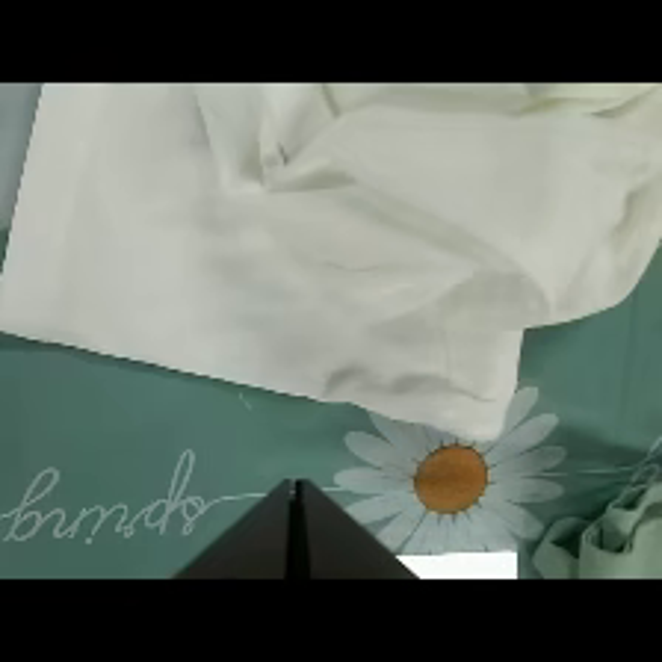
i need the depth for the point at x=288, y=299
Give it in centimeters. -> About 33.3 cm
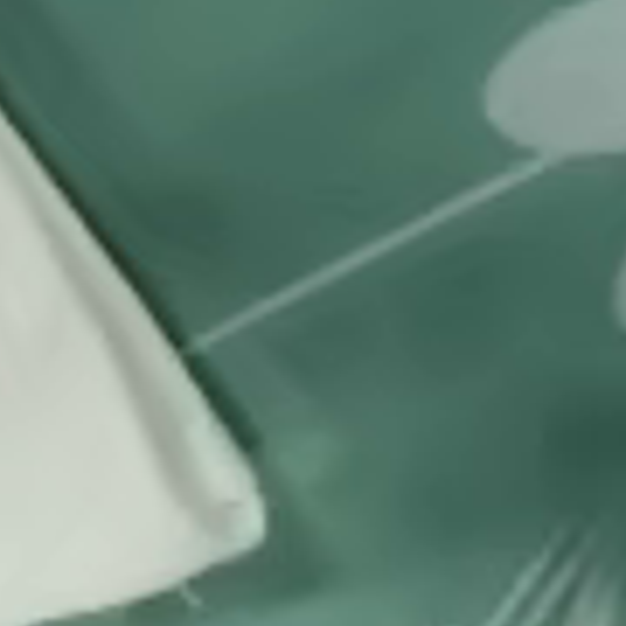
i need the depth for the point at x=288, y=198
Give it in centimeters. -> About 17.6 cm
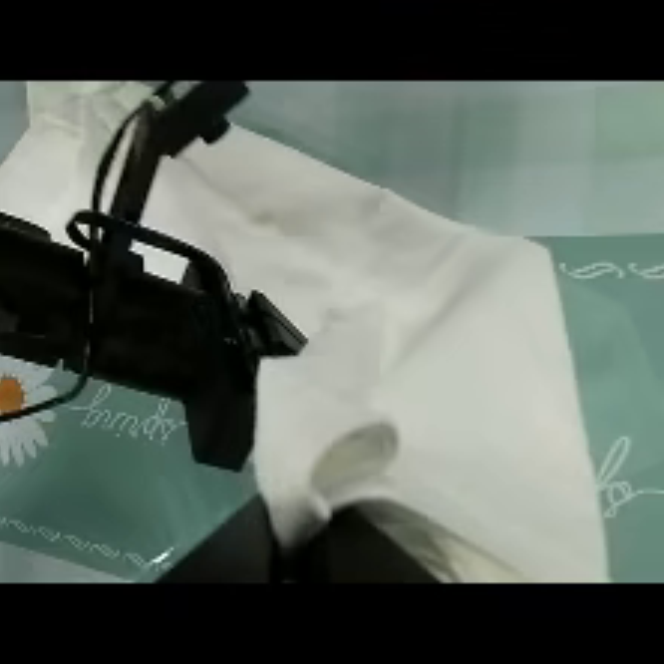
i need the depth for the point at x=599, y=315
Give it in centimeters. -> About 38.7 cm
